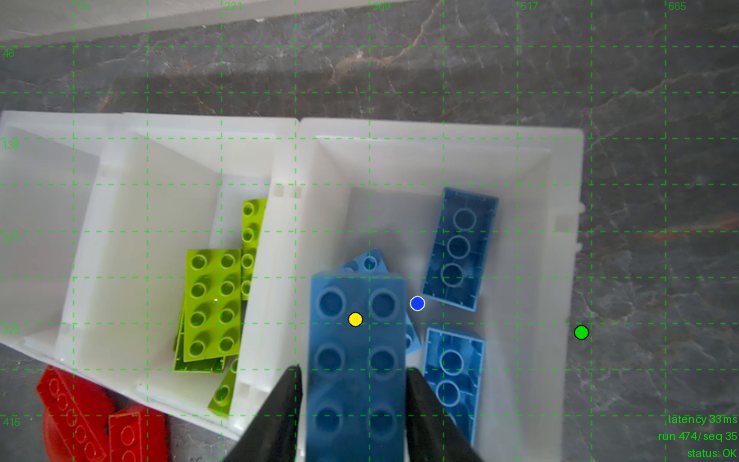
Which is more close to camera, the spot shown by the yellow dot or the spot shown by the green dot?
The spot shown by the yellow dot
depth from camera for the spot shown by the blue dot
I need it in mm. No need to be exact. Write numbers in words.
One hundred seventy-five millimetres
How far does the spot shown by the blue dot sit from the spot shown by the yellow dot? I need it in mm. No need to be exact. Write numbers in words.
One hundred nine millimetres
